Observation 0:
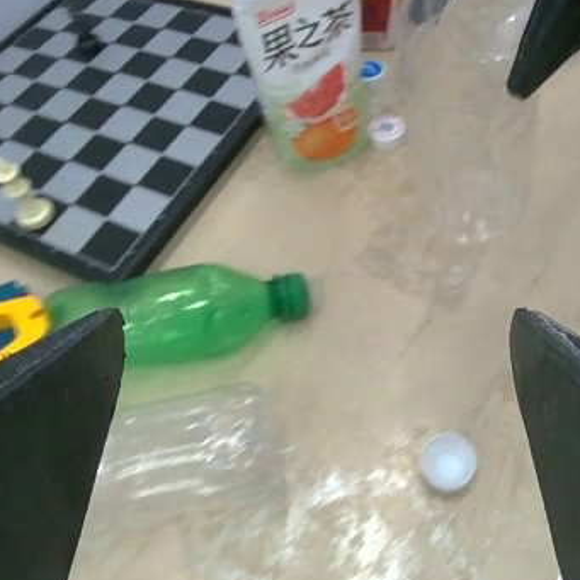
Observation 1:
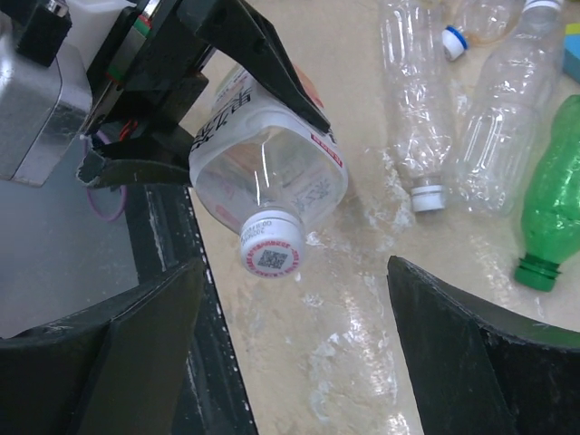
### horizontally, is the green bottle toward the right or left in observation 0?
Left

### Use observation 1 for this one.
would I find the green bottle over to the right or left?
Right

